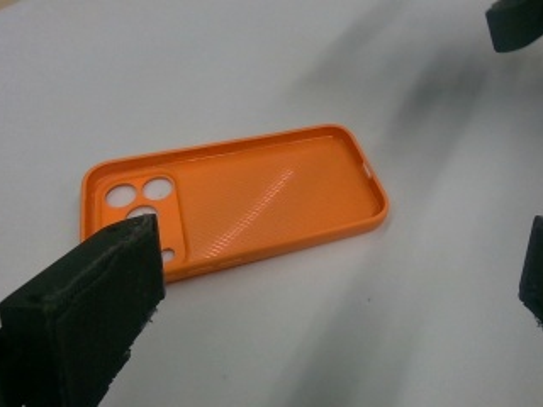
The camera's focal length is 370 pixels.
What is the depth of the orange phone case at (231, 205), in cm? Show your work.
Real size ≈ 15.4 cm
Opposite edges: (81, 231), (379, 181)
Size in the image = sqrt((379 - 81)^2 + (231 - 181)^2) = 302 px
Distance = focal length * real size / size in the image = 370 * 15.4 / 302 = 18.9 cm
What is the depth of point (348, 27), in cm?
31.4
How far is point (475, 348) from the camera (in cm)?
16.6
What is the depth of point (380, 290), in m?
0.180
